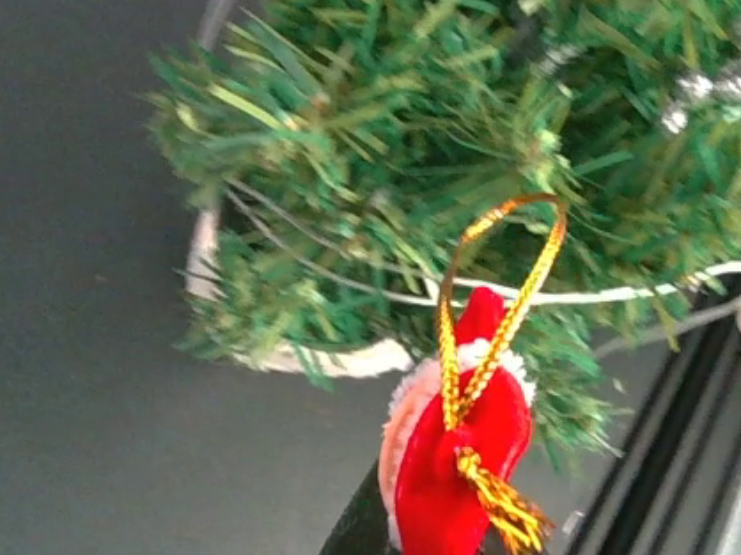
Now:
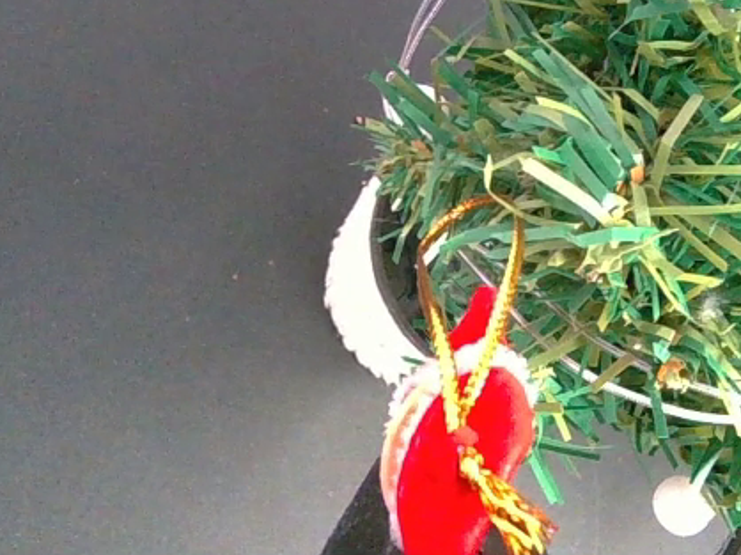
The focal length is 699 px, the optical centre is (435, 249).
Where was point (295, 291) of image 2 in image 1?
[159, 288]
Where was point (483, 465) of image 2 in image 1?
on the gripper
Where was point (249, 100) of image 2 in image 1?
[108, 118]
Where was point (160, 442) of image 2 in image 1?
[28, 432]
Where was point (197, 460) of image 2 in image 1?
[66, 446]
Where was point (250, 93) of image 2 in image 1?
[109, 112]
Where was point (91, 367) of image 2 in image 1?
out of view
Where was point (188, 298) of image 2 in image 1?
[53, 299]
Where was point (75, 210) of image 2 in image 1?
out of view
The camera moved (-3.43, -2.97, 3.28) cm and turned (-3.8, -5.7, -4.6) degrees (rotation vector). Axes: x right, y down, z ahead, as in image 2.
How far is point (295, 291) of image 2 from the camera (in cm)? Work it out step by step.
Same point in image 1: (159, 288)
Lens distortion: small
With the camera's turn undone = (159, 288) rotated by (3.8, 5.7, 4.6) degrees = (236, 222)
Disparity in y = 222 - 291 = -69 px
Pixels from centre = 222 - 249 = -27 px
Depth = (focal length * move down - pixels from centre * move ahead) / disparity = (699 * (-2.97) - (-27) * 3.28) / (-69) = (-2076.03 - (-88.56)) / (-69) = -1987.47 / (-69) = 28.8 cm
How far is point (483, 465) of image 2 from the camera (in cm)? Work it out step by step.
Same point in image 1: it moves with the camera, so can't triangulate
Estimated depth ~ 6.8 cm
